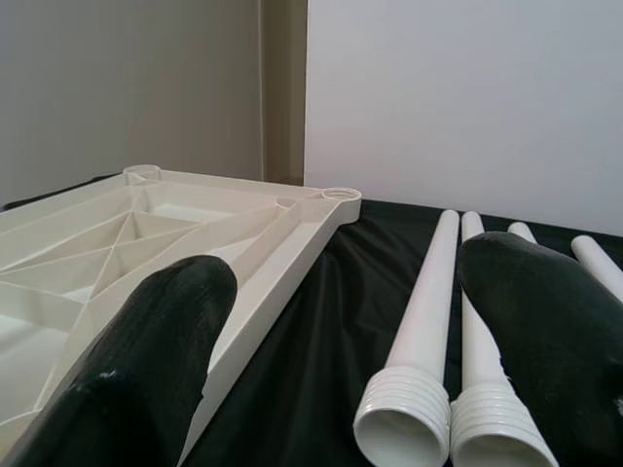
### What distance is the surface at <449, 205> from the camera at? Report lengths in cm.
51.2

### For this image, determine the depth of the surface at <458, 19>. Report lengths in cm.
46.9

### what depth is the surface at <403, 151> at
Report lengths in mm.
519

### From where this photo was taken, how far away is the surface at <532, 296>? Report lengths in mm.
72

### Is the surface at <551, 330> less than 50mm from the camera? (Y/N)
N

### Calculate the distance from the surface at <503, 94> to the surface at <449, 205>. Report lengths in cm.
14.7

